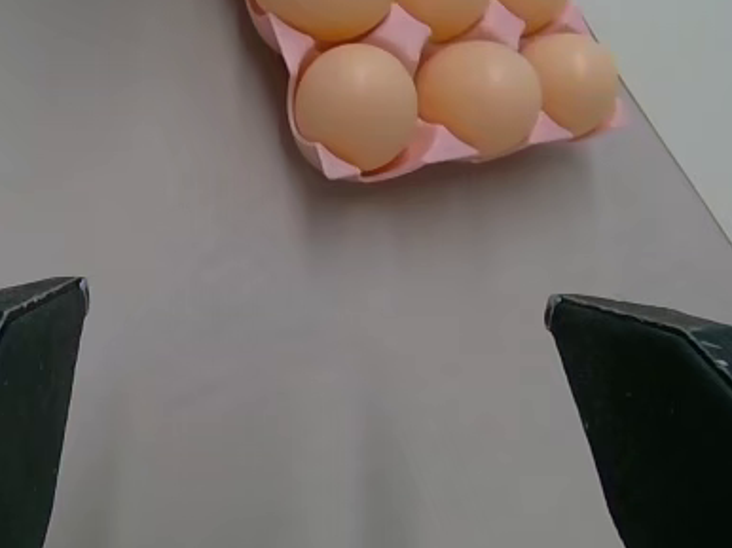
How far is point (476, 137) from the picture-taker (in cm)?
25.0

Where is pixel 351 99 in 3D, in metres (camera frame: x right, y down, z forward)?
(-0.004, -0.052, 0.224)

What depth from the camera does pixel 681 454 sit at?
0.258 feet

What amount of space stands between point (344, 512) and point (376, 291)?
7.0 centimetres

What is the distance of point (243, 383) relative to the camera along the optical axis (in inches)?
8.07

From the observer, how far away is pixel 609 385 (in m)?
0.093

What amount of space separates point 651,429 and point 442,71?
0.189 meters

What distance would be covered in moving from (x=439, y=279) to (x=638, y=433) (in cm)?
16.6

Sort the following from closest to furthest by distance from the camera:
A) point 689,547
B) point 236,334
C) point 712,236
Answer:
point 689,547 < point 236,334 < point 712,236

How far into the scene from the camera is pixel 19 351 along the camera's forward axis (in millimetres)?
71

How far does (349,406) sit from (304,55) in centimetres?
10.8

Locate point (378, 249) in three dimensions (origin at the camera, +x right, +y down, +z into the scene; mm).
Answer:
(4, -8, 248)

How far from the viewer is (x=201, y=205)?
22.6cm

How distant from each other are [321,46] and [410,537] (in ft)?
0.492

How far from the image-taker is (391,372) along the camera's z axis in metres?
0.225

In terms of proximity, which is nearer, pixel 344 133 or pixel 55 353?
pixel 55 353

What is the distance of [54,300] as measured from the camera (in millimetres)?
85

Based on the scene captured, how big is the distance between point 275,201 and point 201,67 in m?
0.057

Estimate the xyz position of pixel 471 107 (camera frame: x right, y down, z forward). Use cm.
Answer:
(3.4, -5.4, 24.9)

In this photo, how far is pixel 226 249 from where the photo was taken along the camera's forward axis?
0.223 m

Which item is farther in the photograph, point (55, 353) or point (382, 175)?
point (382, 175)

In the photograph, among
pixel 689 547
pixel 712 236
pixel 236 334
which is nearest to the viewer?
pixel 689 547
